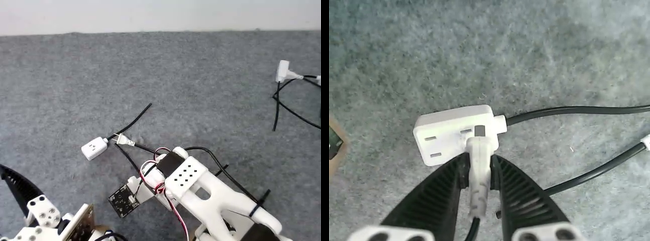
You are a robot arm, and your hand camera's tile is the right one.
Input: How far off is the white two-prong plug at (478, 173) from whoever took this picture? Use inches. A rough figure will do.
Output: 5 inches, roughly.
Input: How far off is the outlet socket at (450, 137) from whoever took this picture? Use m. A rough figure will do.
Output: I'd estimate 0.14 meters.
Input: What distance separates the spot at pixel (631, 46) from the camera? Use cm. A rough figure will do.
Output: Depth: 14 centimeters.
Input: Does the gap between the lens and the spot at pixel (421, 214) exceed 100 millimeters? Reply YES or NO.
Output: NO.
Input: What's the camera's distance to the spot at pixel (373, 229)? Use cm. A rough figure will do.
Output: Roughly 7 centimeters from the viewpoint.
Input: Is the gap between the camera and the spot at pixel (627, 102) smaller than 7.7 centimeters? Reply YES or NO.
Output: NO.
